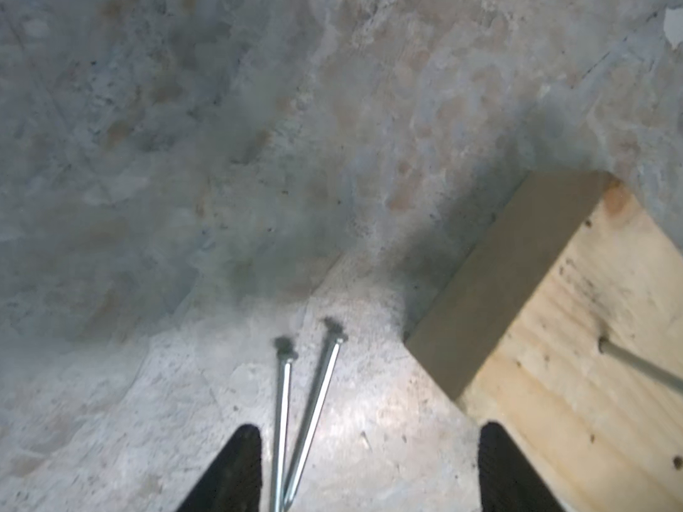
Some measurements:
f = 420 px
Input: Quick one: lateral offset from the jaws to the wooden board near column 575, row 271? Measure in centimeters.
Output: right: 6.0 centimeters
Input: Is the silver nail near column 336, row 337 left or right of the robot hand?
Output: left
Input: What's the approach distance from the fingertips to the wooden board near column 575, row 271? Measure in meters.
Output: 0.038 meters
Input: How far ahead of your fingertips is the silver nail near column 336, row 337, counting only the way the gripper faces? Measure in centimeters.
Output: 4.3 centimeters
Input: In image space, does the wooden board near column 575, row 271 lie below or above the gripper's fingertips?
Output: above
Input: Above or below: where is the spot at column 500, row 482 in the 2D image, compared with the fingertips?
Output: below
